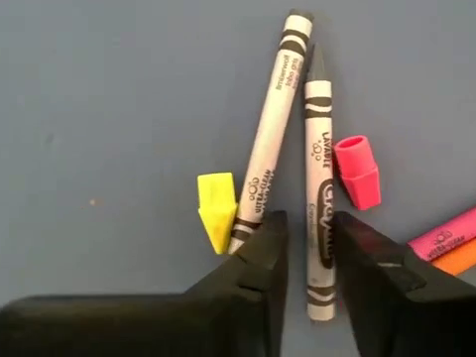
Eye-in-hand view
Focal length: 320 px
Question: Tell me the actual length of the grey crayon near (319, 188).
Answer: approximately 8.5 centimeters

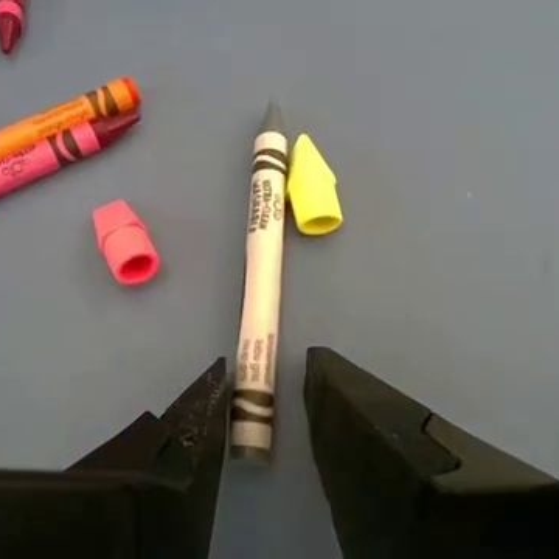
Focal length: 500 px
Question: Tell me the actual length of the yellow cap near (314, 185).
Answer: approximately 2.5 centimeters

